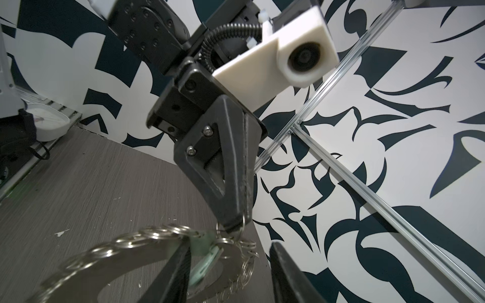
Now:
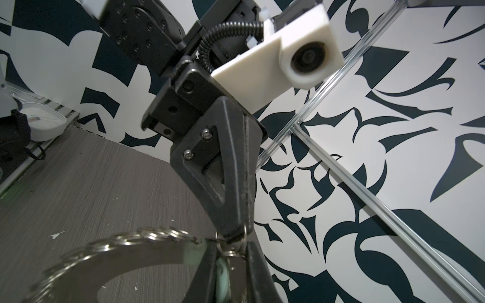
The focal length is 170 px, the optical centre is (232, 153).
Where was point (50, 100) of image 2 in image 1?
[53, 101]
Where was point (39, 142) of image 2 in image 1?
[44, 142]
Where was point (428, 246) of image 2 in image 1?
[428, 241]
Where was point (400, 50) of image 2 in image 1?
[398, 49]
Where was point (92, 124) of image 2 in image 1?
[94, 124]
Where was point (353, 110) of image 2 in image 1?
[352, 109]
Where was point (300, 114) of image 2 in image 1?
[300, 114]
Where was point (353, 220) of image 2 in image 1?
[354, 217]
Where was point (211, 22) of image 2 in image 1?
[215, 24]
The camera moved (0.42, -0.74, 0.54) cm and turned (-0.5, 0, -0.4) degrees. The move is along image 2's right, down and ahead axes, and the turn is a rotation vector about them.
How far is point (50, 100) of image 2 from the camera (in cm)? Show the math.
Same point in image 1: (53, 101)
Lens distortion: small
Without the rotation = (53, 101) rotated by (0.5, 0, 0.4) degrees = (53, 98)
Parallax in x = 53 - 50 = 3 px, too small to triangulate
Estimated depth ≈ 52.9 cm
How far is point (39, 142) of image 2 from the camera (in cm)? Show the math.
Same point in image 1: (44, 142)
Lens distortion: small
Without the rotation = (44, 142) rotated by (0.5, 0, 0.4) degrees = (44, 139)
Parallax in x = 44 - 39 = 5 px, too small to triangulate
Estimated depth ≈ 41.4 cm
